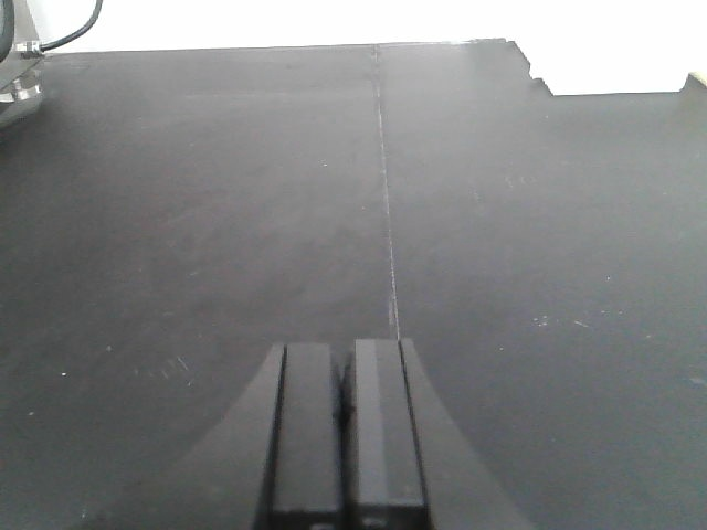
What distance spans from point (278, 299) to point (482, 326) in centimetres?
12.2

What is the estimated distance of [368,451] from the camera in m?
0.081

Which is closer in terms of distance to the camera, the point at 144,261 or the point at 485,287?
the point at 485,287

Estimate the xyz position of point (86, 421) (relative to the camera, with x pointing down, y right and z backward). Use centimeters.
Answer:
(8.8, -12.5, -27.0)

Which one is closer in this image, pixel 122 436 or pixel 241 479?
pixel 241 479

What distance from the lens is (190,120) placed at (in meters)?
0.563

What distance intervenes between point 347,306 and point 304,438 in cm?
24.3

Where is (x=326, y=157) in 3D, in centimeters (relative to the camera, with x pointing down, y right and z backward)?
(-7.5, -1.3, -48.6)

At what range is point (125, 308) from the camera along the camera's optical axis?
0.336 metres

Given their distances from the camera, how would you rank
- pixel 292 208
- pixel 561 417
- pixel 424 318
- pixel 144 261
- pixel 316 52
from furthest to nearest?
pixel 316 52, pixel 292 208, pixel 144 261, pixel 424 318, pixel 561 417

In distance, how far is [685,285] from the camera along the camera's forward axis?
0.329m

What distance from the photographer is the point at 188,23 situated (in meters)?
0.732

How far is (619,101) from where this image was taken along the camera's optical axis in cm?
54.7

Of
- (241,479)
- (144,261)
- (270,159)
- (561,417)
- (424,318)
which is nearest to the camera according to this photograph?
(241,479)

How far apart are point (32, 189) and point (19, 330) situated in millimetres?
183

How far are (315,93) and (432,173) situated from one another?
218mm

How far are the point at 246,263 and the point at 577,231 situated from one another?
227mm

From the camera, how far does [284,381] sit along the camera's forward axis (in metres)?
0.097

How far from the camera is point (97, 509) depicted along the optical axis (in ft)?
0.768

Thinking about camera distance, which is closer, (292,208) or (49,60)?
(292,208)

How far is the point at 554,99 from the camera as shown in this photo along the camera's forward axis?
1.831 feet

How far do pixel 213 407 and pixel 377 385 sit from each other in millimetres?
200

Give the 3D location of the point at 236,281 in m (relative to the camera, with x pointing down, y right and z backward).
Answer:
(0.025, -0.067, -0.352)
